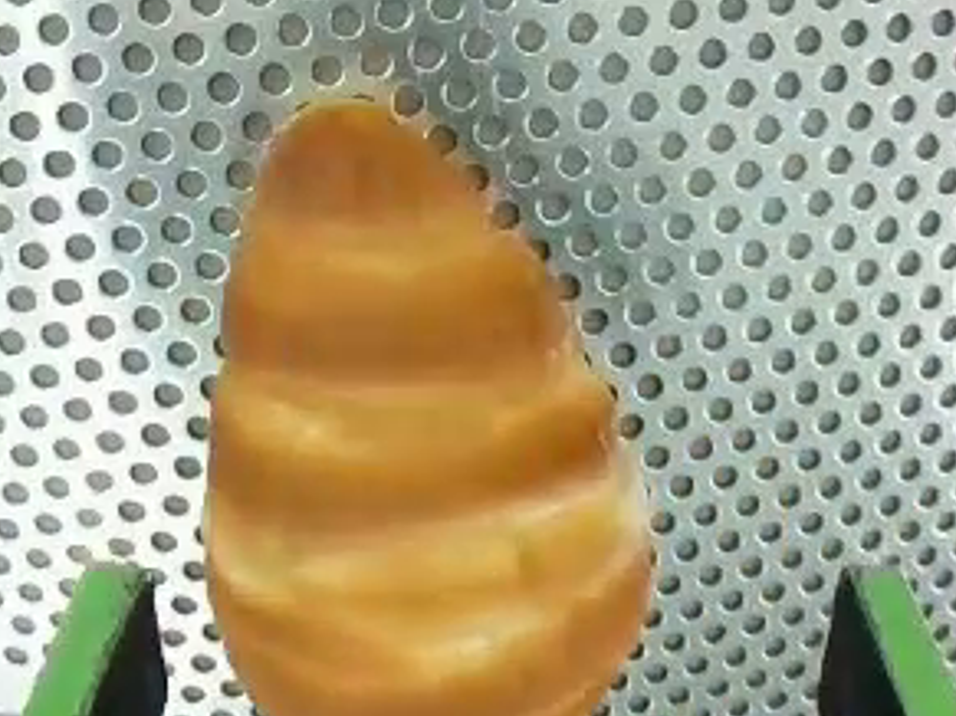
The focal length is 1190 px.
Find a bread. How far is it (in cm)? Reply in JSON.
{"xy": [432, 556], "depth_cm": 15.7}
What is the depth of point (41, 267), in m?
0.183
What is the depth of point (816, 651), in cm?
22.5
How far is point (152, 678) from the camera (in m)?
0.120
